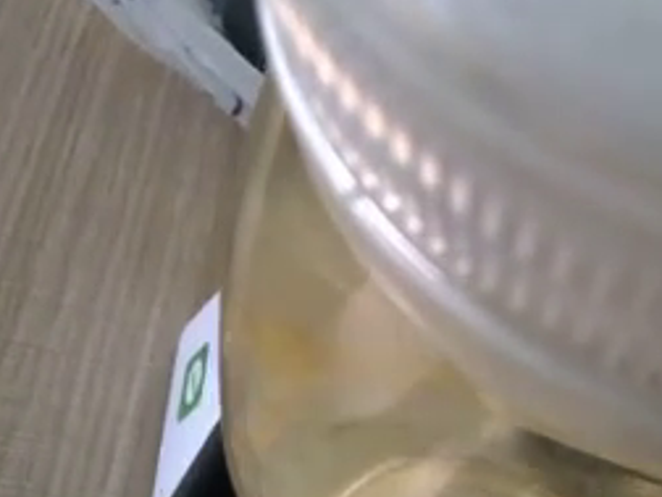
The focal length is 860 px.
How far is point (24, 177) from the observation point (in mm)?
259

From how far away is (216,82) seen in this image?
0.904 feet

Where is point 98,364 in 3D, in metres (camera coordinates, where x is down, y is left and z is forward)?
(0.031, 0.059, 0.239)

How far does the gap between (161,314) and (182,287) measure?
1.1cm

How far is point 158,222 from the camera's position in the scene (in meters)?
0.27

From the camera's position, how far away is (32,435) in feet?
0.73

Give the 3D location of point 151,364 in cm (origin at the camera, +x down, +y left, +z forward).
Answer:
(3.2, 4.7, 24.5)

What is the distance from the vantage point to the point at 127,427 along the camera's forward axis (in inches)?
9.17

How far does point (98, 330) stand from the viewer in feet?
0.80

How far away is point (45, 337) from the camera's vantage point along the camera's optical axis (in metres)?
0.24

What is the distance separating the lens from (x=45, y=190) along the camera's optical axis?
260mm

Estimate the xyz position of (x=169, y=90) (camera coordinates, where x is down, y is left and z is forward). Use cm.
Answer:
(-5.0, 4.9, 29.5)

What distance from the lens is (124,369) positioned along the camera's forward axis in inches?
9.50

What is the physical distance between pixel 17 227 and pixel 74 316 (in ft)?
0.10
